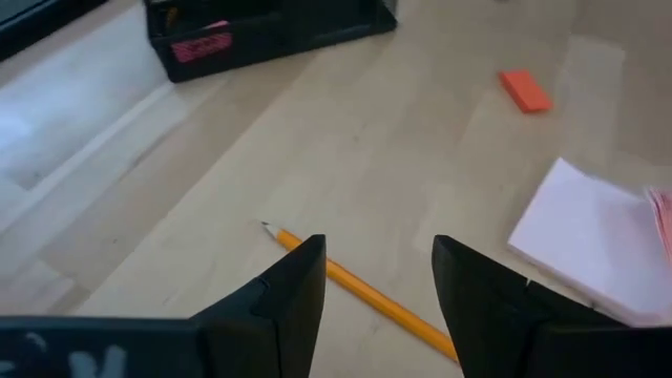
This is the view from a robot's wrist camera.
How far does point column 426, row 203 lie from the point of view of this shot? ~21.3cm
Length of the straight line joining point column 133, row 190 and point column 138, row 280? ~6.4cm
Depth of point column 603, row 219 from the viewer? ~19.7cm
Of the two, point column 530, row 149 and point column 138, row 280, which one is farther back? point column 530, row 149
Could you estimate how far point column 132, row 281 is from the camera? ~18.5cm
Need depth of point column 133, row 190 from the camera. ~21.8cm
how about point column 89, row 266, is it farther than 40cm from the camera nope
Length of the straight line joining point column 426, row 203 and point column 530, row 149? ~9.1cm
